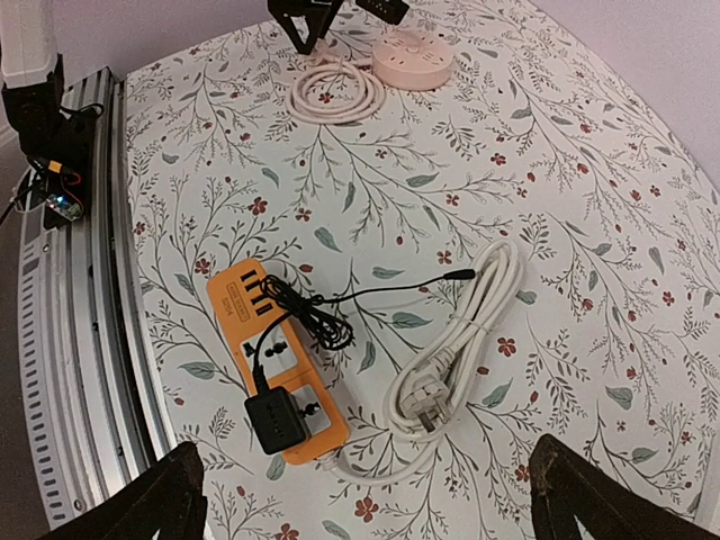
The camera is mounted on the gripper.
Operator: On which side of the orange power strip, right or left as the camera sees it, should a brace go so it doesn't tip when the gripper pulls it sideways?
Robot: right
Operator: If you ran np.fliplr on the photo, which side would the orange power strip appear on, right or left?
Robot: right
